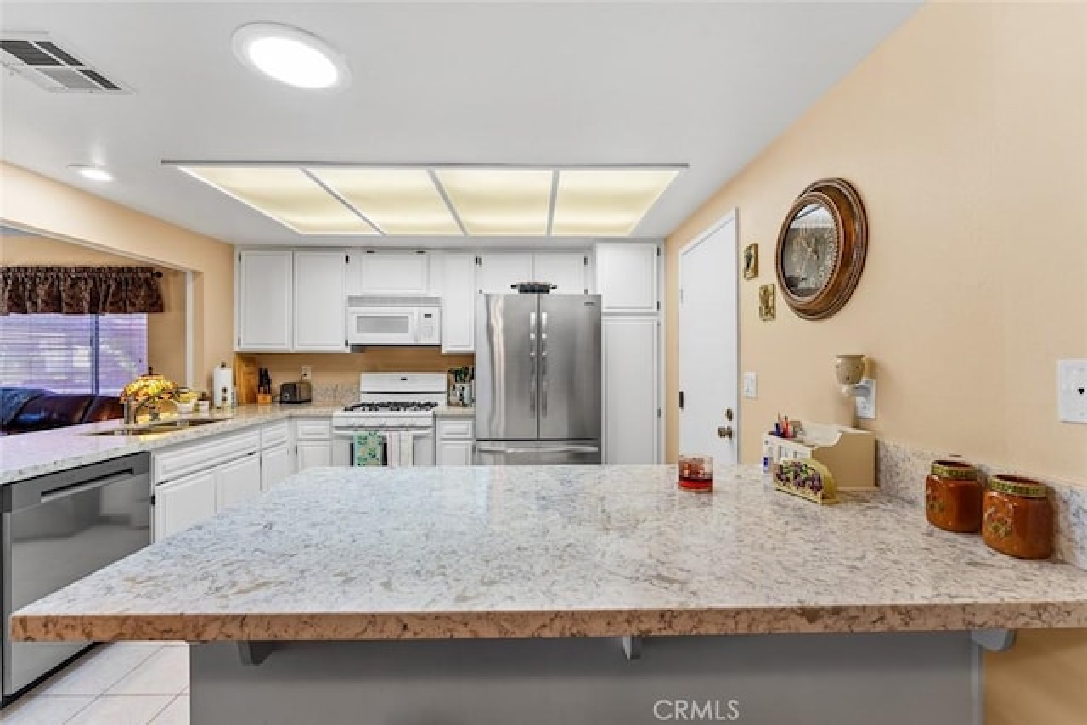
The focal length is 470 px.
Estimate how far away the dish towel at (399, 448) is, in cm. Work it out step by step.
Edge pixels: (399, 430), (399, 466)
Real span ~ 27.5 cm
Span in the image = 466 - 430 = 36 px
Distance from the camera = focal length * real span / span in the image = 470 * 27.5 / 36 = 359.0 cm
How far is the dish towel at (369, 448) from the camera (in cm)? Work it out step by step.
Edge pixels: (369, 431), (369, 466)
Real span ~ 26.8 cm
Span in the image = 466 - 431 = 35 px
Distance from the camera = focal length * real span / span in the image = 470 * 26.8 / 35 = 359.9 cm
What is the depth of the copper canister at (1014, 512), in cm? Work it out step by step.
Edge pixels: (1019, 475), (1019, 558)
Real span ~ 15.7 cm
Span in the image = 558 - 475 = 83 px
Distance from the camera = focal length * real span / span in the image = 470 * 15.7 / 83 = 88.9 cm
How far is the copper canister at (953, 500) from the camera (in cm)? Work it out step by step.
Edge pixels: (954, 459), (954, 532)
Real span ~ 16.2 cm
Span in the image = 532 - 459 = 73 px
Distance from the camera = focal length * real span / span in the image = 470 * 16.2 / 73 = 104.3 cm
